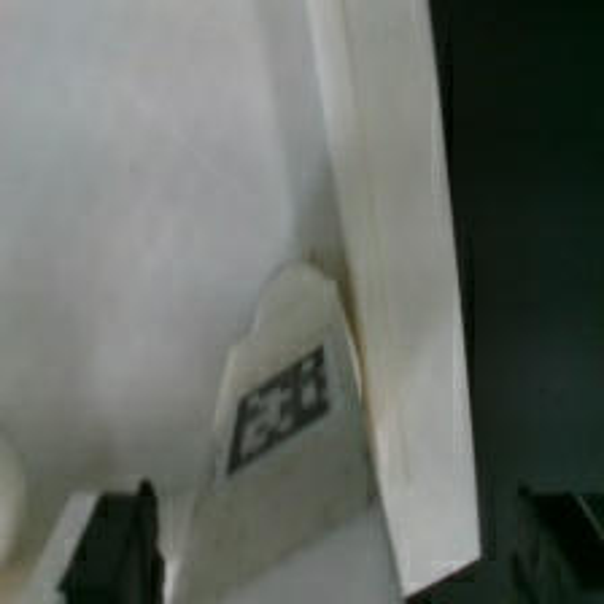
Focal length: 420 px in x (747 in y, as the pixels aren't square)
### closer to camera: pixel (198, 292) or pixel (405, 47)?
Pixel (405, 47)

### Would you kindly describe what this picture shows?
A blurry close-up shows a pale object with a rounded tip and a black-and-white square-patterned marker, next to a long whitish edge, with dark shapes at the bottom corners.

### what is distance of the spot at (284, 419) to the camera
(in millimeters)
87 mm

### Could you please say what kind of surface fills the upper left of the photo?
A plain, pale greyish-white surface

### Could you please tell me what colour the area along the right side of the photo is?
It is a very dark, almost black colour with a slight green tint.

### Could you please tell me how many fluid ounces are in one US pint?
16 US fluid ounces

